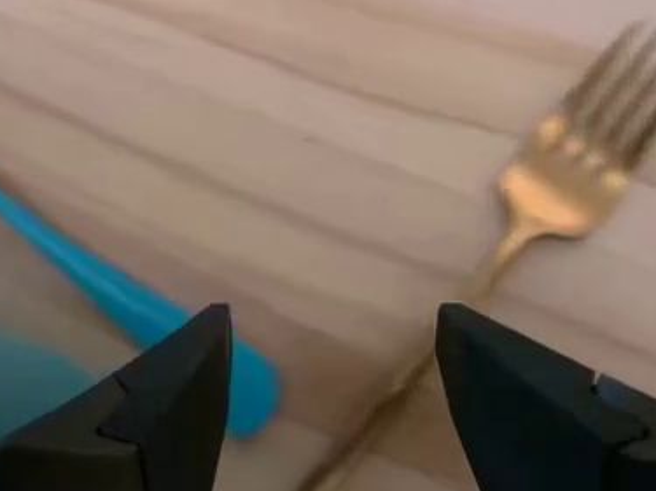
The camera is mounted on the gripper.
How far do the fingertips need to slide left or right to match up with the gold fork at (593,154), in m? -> About 0.063 m to the right, I think.
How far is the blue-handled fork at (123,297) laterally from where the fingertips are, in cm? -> Just about 5.7 cm to the left.
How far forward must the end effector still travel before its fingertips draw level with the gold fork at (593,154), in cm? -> 3.8 cm more.
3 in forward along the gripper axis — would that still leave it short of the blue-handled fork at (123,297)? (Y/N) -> N
